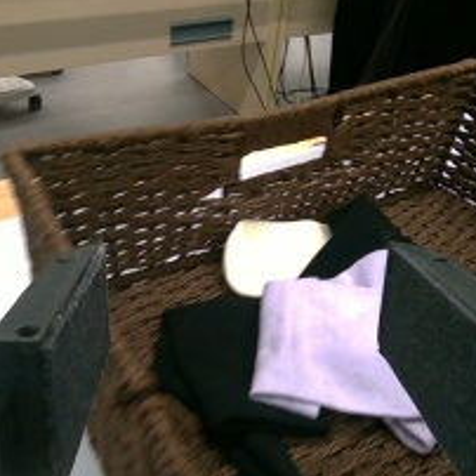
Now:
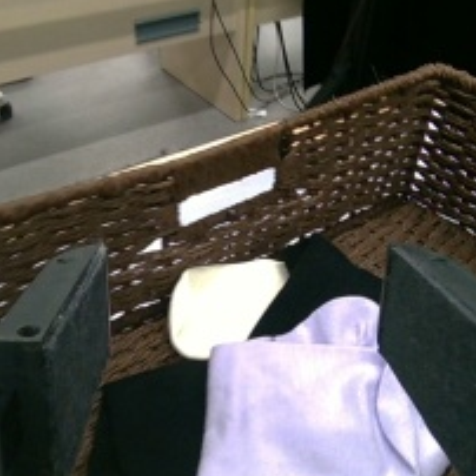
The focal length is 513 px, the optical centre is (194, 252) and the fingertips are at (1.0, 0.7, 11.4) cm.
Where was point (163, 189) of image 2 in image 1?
[232, 140]
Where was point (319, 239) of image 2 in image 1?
[363, 201]
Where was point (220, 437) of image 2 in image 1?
[273, 354]
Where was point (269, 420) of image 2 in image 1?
[317, 344]
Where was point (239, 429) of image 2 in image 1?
[290, 348]
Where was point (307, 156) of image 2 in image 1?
[355, 130]
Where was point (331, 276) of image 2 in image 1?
[373, 233]
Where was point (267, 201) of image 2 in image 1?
[316, 168]
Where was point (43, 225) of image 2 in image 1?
[127, 158]
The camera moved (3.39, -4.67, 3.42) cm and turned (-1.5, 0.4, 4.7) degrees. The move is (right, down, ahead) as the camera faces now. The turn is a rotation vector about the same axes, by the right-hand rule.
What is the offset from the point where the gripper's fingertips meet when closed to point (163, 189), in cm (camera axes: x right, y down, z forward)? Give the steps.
Match in image 1: (232, 140)
Lens distortion: small
Without the rotation = (232, 140) rotated by (1.5, -0.4, -4.7) degrees = (219, 123)
Disparity in y = 123 - 189 = -66 px
Pixels from centre = 123 - 252 = -129 px
Depth = (focal length × move down - pixels from centre × move ahead) / disparity = (513 × (-4.67) - (-129) × 3.42) / (-66) = (-2395.71 - (-441.18)) / (-66) = -1954.53 / (-66) = 29.6 cm
Right of the camera = (x - centre x) × depth / focal length = (163 - 194) × 29.6 / 513 = -1.8 cm
Down from the camera = (y - centre y) × depth / focal length = (189 - 252) × 29.6 / 513 = -3.6 cm
Offset = (right, down, depth) - fingertips = (-1.8, -3.6, 29.6) - (1.0, 0.7, 11.4) = (-2.8, -4.3, 18.2) cm
If I closed now, would that point be between the fingertips? no
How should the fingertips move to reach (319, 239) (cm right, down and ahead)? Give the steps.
Match in image 1: (363, 201)
Lens distortion: small
Without the rotation = (363, 201) rotated by (1.5, -0.4, -4.7) degrees = (354, 174)
Disparity in y = 174 - 239 = -65 px
Pixels from centre = 174 - 252 = -78 px
Depth = (focal length × move down - pixels from centre × move ahead) / disparity = (513 × (-4.67) - (-78) × 3.42) / (-65) = (-2395.71 - (-266.76)) / (-65) = -2128.95 / (-65) = 32.8 cm
Right of the camera = (x - centre x) × depth / focal length = (319 - 194) × 32.8 / 513 = 8.0 cm
Down from the camera = (y - centre y) × depth / focal length = (239 - 252) × 32.8 / 513 = -0.8 cm
Offset = (right, down, depth) - fingertips = (8.0, -0.8, 32.8) - (1.0, 0.7, 11.4) = (7.0, -1.5, 21.4) cm
If I closed now, would that point be between the fingertips? no
